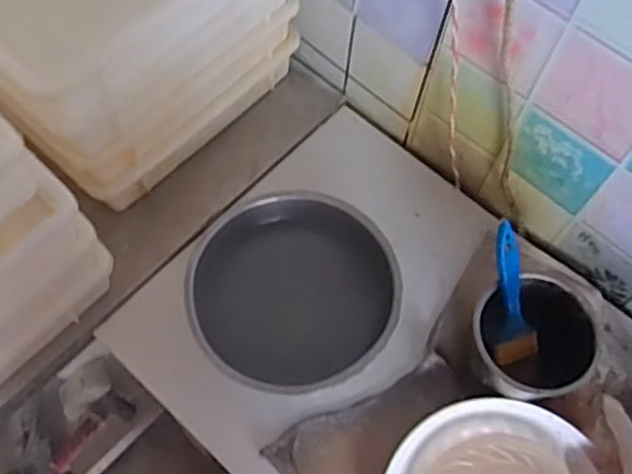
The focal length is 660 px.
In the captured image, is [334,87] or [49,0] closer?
[49,0]

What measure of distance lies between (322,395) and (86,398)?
754 millimetres

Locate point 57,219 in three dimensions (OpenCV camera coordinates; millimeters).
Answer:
(-214, -15, 549)

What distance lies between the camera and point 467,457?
63.2 centimetres

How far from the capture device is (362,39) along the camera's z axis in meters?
0.740

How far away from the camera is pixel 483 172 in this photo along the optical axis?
29.66 inches

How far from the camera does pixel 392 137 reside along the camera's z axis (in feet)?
2.707

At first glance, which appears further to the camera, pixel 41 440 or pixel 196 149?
pixel 41 440

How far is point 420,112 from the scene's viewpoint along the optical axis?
2.481ft

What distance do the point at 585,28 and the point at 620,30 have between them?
2.9 cm

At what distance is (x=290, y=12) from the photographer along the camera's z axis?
743 millimetres

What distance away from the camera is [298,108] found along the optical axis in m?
0.829

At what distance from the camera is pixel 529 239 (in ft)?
2.544

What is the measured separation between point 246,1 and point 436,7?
18.7 cm

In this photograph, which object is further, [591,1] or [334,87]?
[334,87]

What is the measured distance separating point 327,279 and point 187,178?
0.718 ft

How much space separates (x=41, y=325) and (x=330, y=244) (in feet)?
0.954

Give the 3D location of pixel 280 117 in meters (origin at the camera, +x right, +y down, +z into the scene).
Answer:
(-0.044, -0.148, 0.820)

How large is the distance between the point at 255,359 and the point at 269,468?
0.348 feet

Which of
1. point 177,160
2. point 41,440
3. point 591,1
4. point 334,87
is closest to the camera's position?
point 591,1

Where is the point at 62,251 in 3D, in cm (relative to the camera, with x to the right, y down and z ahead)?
(-22.4, 1.3, 58.7)

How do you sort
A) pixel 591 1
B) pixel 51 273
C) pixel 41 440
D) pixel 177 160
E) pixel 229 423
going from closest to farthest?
pixel 591 1
pixel 51 273
pixel 229 423
pixel 177 160
pixel 41 440

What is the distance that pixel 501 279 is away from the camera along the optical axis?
63.4 centimetres
